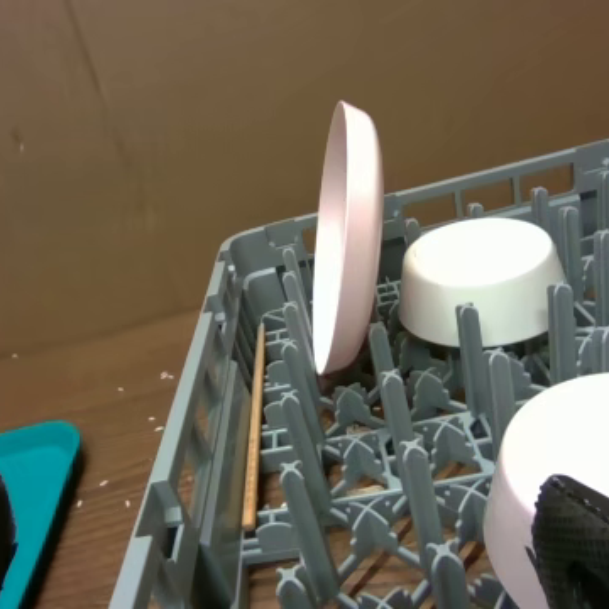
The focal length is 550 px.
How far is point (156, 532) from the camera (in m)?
0.23
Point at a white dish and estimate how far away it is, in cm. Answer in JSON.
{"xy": [352, 192], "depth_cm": 29.4}
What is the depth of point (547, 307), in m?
0.34
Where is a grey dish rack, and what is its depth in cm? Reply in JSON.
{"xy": [401, 428], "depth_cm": 28.1}
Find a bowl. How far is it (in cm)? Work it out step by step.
Position in the image: (484, 263)
Edge pixels: (401, 282), (562, 282)
Size in pixels = 562 - 401 = 161 px
Physical size ≈ 10.0 cm
Depth = focal length × physical size / size in pixels = 550 × 10.0 / 161 = 34.2 cm
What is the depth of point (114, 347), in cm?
61.2
